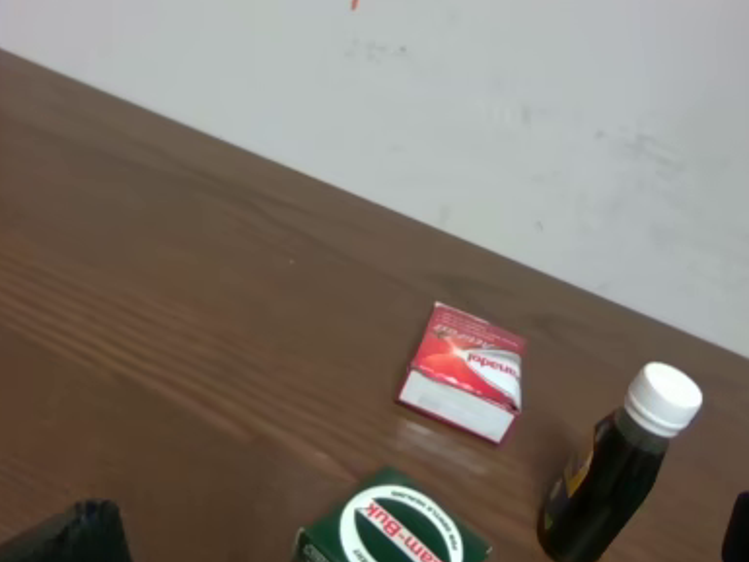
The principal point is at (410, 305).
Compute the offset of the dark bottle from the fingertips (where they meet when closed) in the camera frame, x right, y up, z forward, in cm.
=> (9.1, -5.2, 20.2)
